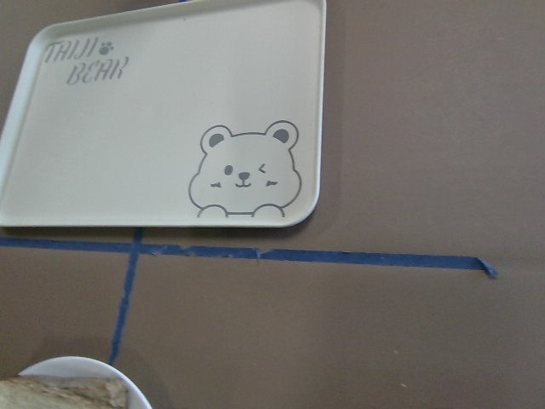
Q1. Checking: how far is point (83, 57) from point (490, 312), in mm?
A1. 523 millimeters

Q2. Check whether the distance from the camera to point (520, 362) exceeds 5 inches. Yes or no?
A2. Yes

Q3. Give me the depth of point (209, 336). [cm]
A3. 34.6 centimeters

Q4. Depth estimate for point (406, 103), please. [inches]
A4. 14.4 inches

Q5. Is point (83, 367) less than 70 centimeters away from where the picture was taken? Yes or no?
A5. Yes

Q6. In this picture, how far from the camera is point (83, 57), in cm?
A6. 49.6 centimeters

